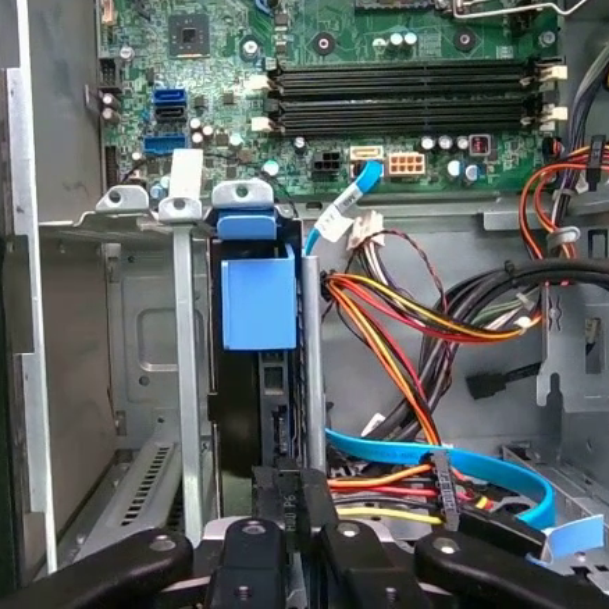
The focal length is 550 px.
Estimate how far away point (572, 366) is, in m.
0.26
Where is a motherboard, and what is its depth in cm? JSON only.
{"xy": [302, 60], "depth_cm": 29.4}
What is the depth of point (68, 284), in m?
0.25
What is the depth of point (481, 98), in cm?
29.0
